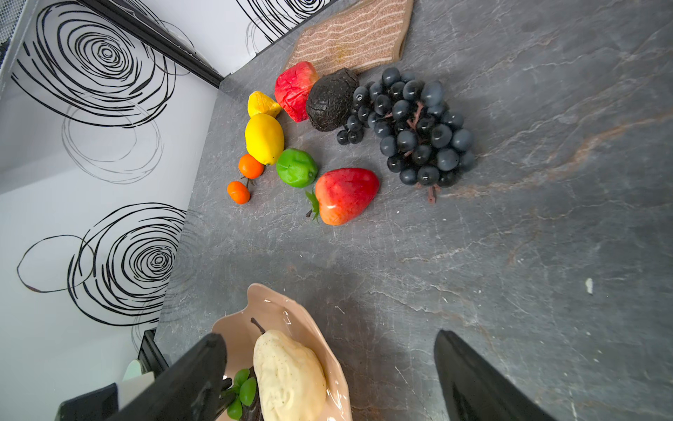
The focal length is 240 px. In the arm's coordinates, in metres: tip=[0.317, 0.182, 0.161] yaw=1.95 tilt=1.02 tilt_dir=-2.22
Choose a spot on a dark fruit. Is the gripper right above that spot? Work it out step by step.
Dark fruit: pixel (447, 156)
Where the gripper would land: (439, 319)
Offset right in the picture ≈ 0.036 m
Offset up in the picture ≈ 0.120 m
Picture right, in the arm's axes = (cos(yaw), sin(yaw)) = (cos(1.95), sin(1.95)) = (-0.370, 0.929)
Picture up, in the arm's axes = (-sin(yaw), cos(yaw)) = (-0.929, -0.370)
Move = offset right × picture right + offset up × picture up = 0.036 × (-0.370, 0.929) + 0.120 × (-0.929, -0.370) = (-0.125, -0.011) m
New position = tip + move = (0.317, 0.182) + (-0.125, -0.011) = (0.192, 0.171) m
Distance to move = √((-0.125)² + (-0.011)²) = 0.125 m
Lined up (within 0.02 m)? 0.125 ≥ 0.02, so no
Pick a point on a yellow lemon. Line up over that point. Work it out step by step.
Yellow lemon: pixel (260, 104)
Where the gripper would land: (439, 319)
Offset right in the picture ≈ -0.237 m
Offset up in the picture ≈ 0.324 m
Picture right, in the arm's axes = (cos(yaw), sin(yaw)) = (cos(1.95), sin(1.95)) = (-0.370, 0.929)
Picture up, in the arm's axes = (-sin(yaw), cos(yaw)) = (-0.929, -0.370)
Move = offset right × picture right + offset up × picture up = -0.237 × (-0.370, 0.929) + 0.324 × (-0.929, -0.370) = (-0.213, -0.340) m
New position = tip + move = (0.317, 0.182) + (-0.213, -0.340) = (0.104, -0.158) m
Distance to move = √((-0.213)² + (-0.340)²) = 0.401 m
Lined up before the move (within 0.02 m)? 0.401 ≥ 0.02, so no
